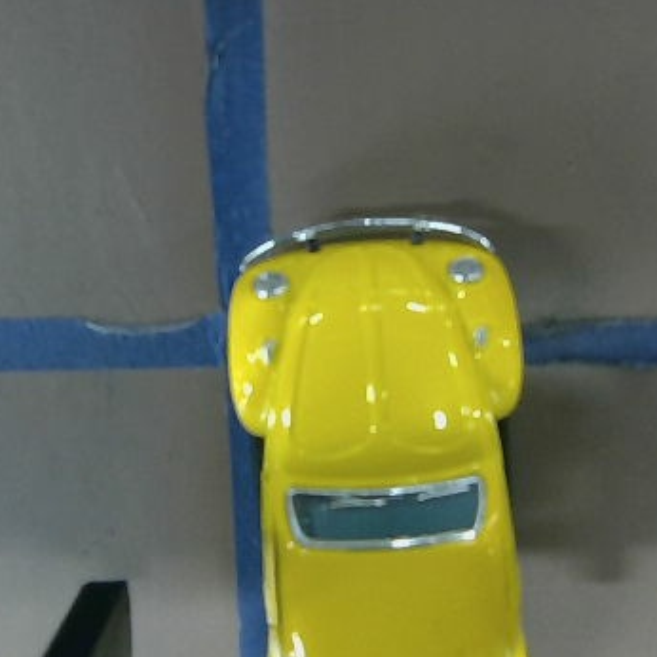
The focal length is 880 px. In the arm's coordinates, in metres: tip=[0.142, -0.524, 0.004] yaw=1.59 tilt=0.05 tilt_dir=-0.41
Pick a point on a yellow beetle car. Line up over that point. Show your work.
Yellow beetle car: at (378, 344)
Spot straight below the gripper: (394, 601)
Error right in the picture ≈ -0.003 m
Error up in the picture ≈ 0.052 m
Picture right, in the arm's axes = (cos(yaw), sin(yaw)) = (cos(1.59), sin(1.59)) = (-0.019, 1.000)
Picture up, in the arm's axes = (-sin(yaw), cos(yaw)) = (-1.000, -0.019)
Move = error right × picture right + error up × picture up = -0.003 × (-0.019, 1.000) + 0.052 × (-1.000, -0.019) = (-0.052, -0.004) m
Goal = tip + move = (0.142, -0.524) + (-0.052, -0.004) = (0.090, -0.528) m
Distance to move = √((-0.052)² + (-0.004)²) = 0.052 m
Lined up to begin with (within 0.02 m)? 0.052 ≥ 0.02, so no
